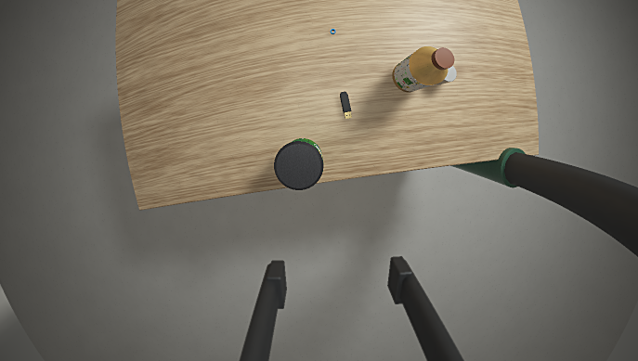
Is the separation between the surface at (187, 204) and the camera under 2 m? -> Yes
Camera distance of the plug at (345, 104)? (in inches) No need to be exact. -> About 19 in.
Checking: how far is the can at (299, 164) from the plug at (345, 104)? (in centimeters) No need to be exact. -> 16 cm
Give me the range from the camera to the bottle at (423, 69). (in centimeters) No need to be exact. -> Roughly 35 cm from the viewpoint.
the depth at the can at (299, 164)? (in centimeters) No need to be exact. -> Roughly 39 cm from the viewpoint.
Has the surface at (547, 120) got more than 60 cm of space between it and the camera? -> Yes
